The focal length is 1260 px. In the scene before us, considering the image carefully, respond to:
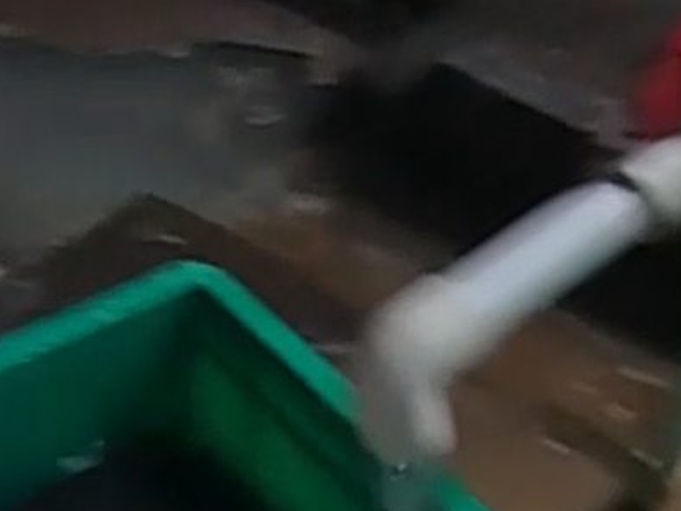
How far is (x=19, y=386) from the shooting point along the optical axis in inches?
26.57

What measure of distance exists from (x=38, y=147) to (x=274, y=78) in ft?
0.947

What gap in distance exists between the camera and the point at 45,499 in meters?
0.720

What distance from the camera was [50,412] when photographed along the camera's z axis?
0.700 meters

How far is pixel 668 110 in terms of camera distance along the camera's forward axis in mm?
491

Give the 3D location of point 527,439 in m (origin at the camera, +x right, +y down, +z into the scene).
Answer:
(0.136, 0.136, 0.945)

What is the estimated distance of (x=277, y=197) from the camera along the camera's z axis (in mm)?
1310

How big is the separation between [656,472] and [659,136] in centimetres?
42.3

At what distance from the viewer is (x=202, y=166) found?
4.592ft

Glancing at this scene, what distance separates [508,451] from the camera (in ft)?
3.079

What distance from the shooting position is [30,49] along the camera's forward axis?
1.457 m

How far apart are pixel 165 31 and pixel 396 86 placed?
1.479ft

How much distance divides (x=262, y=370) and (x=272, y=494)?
0.071m

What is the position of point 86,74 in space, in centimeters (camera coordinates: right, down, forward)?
(-30.0, -21.4, 147.6)

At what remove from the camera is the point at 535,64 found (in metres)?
1.317

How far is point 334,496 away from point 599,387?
437 millimetres

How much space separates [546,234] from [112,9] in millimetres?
1258

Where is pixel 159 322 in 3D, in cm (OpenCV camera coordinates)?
(-10.6, 3.9, 72.6)
